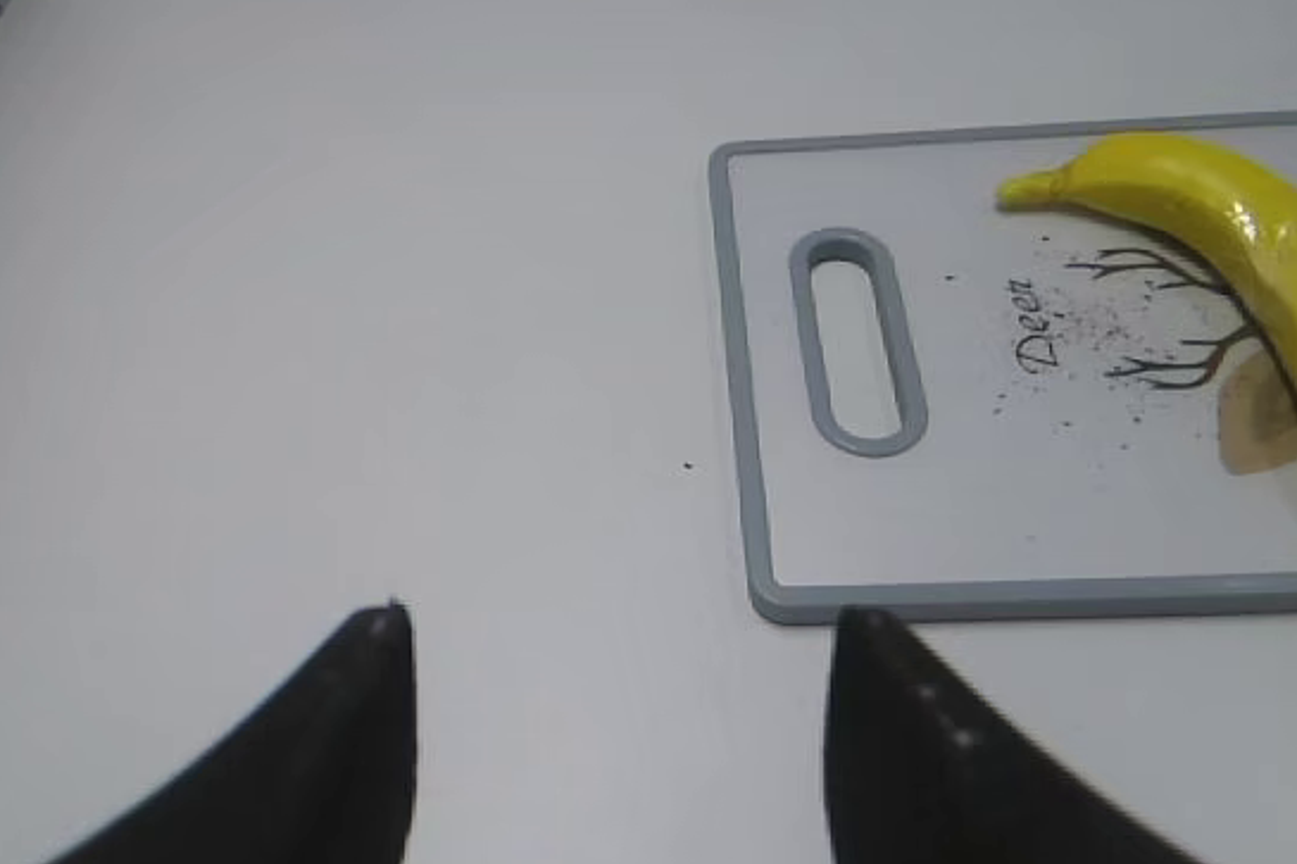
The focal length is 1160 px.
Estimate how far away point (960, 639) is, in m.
0.364
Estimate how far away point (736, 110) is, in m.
0.532
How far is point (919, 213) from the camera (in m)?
0.475
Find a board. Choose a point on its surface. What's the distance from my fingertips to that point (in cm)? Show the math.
Where the fingertips would meet: at (621, 703), depth ≈ 12.0 cm
Board: at (1022, 517), depth ≈ 38.3 cm
Ahead = object depth - fingertip depth = 38.3 - 12.0 = 26.3 cm
Right of the fingertips ≈ 13.6 cm
Down from the fingertips ≈ 1.0 cm
Distance = √(ahead² + right² + down²) = √(26.3² + 13.6² + 1.0²) = 29.6 cm
